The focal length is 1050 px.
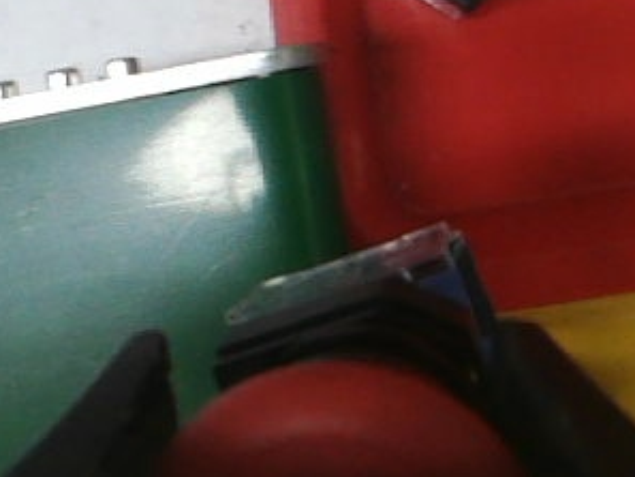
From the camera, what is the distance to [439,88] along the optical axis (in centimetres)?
28.9

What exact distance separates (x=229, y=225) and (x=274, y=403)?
136 millimetres

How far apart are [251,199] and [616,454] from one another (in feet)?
0.485

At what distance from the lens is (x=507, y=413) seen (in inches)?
4.10

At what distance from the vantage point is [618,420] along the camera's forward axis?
3.66 inches

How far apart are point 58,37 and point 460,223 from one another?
12.4 centimetres

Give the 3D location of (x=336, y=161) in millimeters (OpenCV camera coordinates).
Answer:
(4, -17, 238)

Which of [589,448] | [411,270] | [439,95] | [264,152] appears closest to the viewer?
[589,448]

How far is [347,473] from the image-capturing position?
0.091 metres

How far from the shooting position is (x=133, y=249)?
230 millimetres

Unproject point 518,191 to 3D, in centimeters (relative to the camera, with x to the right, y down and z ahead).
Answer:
(5.6, -1.3, 29.1)

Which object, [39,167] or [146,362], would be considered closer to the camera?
[146,362]

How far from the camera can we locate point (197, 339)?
23.2cm

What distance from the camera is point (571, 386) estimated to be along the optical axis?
99 mm

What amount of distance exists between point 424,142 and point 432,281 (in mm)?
168

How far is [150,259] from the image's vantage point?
0.756ft

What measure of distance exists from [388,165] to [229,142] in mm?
75

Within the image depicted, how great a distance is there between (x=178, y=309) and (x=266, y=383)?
0.137 metres

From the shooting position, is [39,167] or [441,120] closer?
[39,167]

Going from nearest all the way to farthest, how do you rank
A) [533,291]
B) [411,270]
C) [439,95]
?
1. [411,270]
2. [533,291]
3. [439,95]

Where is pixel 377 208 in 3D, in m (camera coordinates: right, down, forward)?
(0.016, -0.008, 0.274)

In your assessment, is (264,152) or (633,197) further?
(633,197)

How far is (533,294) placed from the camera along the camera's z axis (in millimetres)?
266
